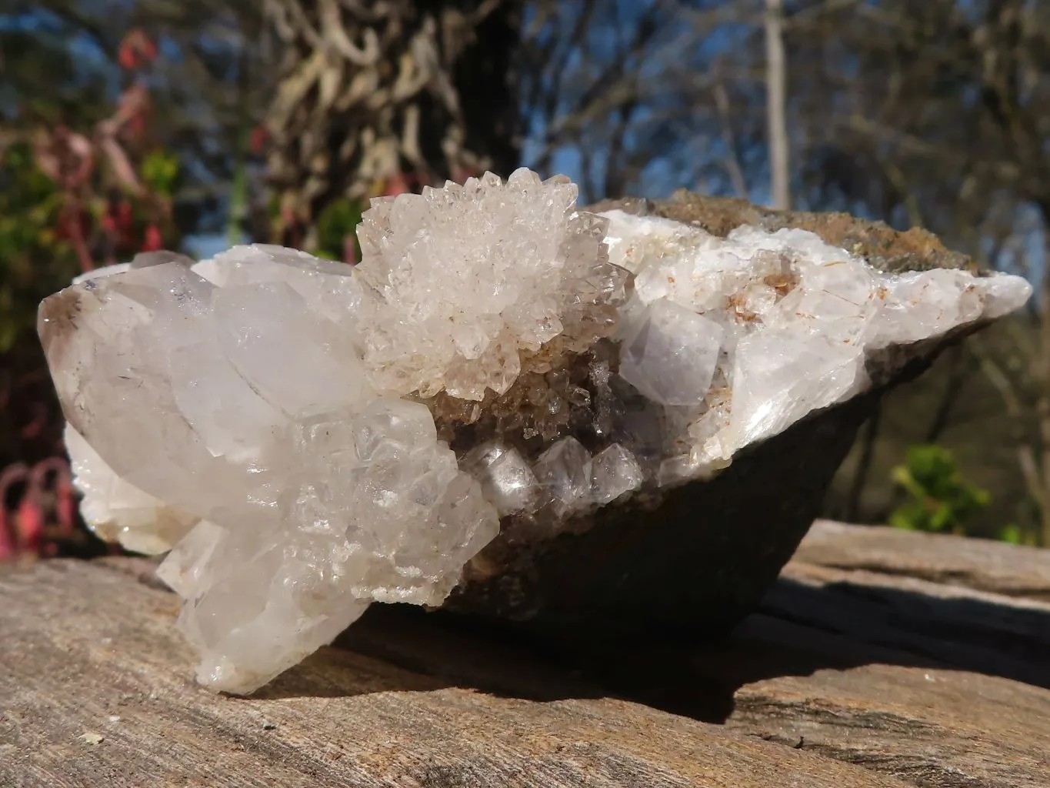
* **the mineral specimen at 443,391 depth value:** 0.145 metres
